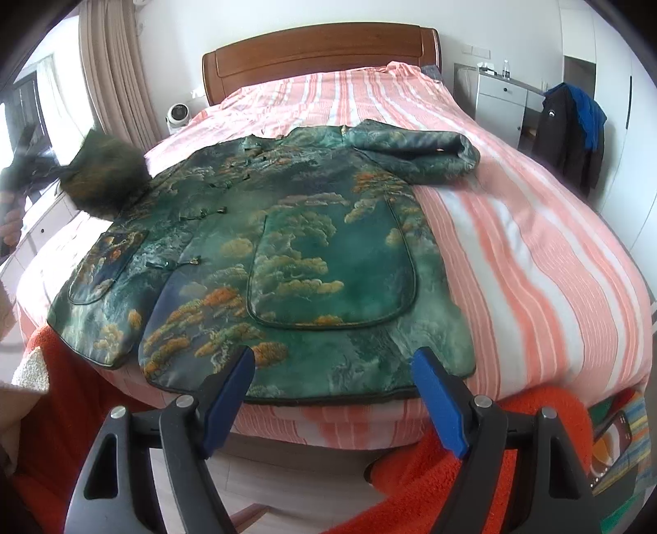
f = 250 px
- pixel (400,417) or pixel (282,205) in front: pixel (400,417)
- farther one between pixel (223,332) and pixel (296,271): pixel (296,271)
- depth at pixel (501,187): 0.358 m
- sensor-to-pixel (261,228) distance: 0.277 m
